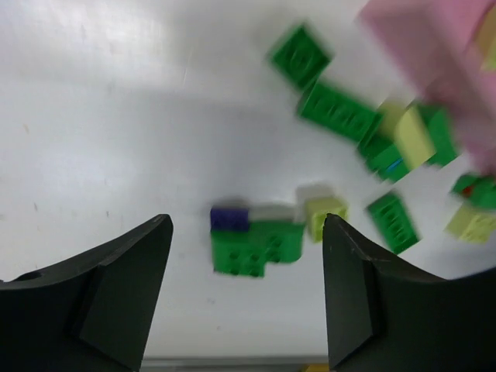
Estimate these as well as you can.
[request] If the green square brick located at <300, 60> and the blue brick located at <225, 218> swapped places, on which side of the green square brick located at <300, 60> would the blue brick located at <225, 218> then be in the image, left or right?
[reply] right
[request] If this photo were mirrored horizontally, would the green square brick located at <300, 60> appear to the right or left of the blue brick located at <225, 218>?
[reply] left
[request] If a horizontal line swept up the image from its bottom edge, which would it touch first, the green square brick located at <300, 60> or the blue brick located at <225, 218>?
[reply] the blue brick
